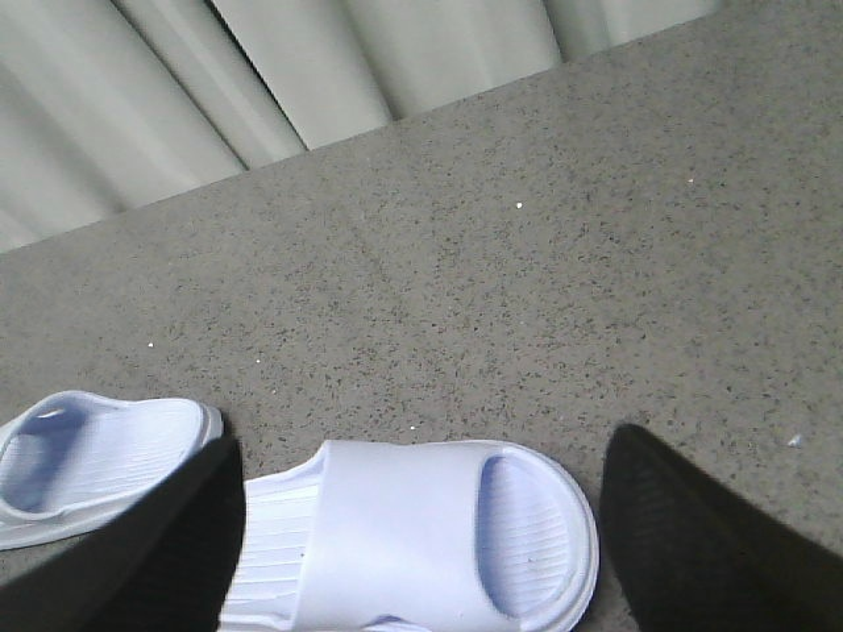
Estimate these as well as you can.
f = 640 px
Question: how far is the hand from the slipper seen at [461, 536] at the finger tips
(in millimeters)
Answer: 175 mm

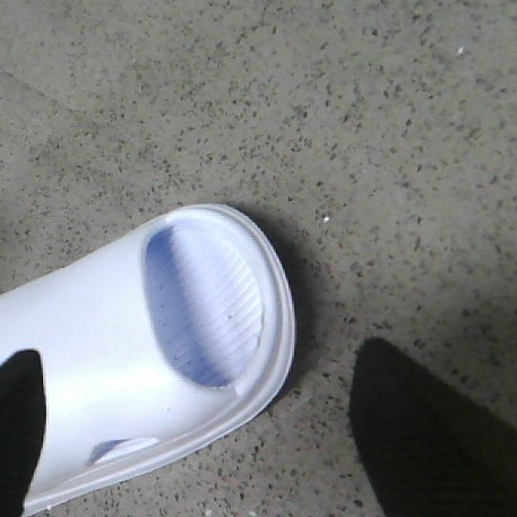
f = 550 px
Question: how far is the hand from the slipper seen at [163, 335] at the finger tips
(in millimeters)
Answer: 89 mm

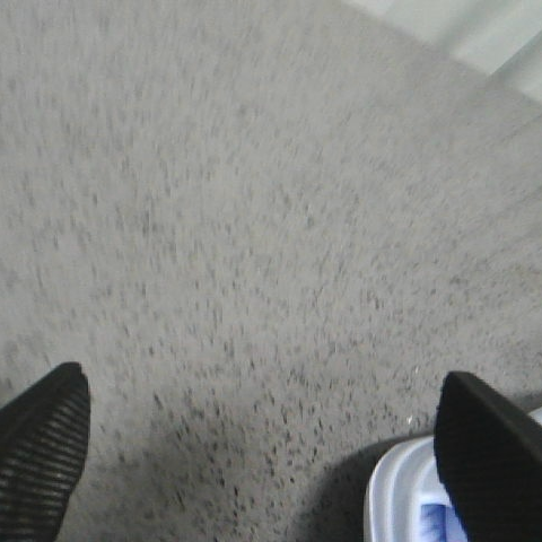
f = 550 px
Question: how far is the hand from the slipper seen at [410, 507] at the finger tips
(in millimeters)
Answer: 89 mm

